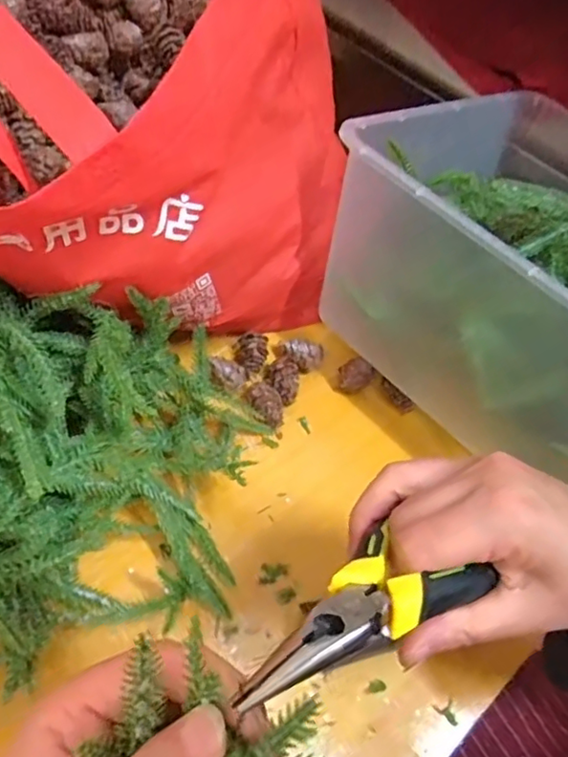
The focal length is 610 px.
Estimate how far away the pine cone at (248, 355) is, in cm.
46.2
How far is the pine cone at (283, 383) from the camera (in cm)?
45.0
